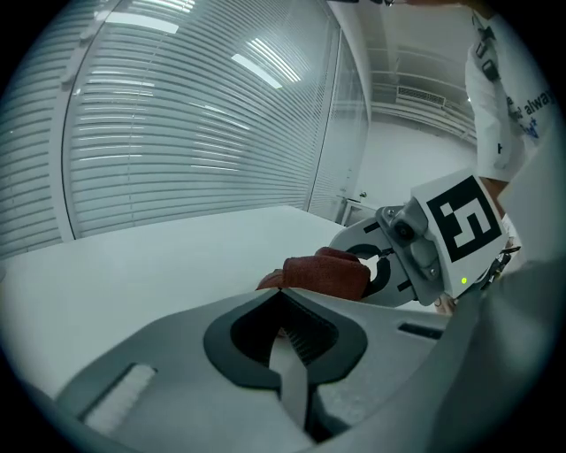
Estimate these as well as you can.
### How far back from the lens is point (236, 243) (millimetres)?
About 323 millimetres.

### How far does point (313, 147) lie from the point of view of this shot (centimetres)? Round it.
About 76 centimetres.

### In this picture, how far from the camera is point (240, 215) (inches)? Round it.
About 19 inches.

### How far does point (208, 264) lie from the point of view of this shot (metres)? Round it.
About 0.23 metres.

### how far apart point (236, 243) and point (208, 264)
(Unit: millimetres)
About 97 millimetres.

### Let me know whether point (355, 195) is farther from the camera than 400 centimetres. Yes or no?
No.

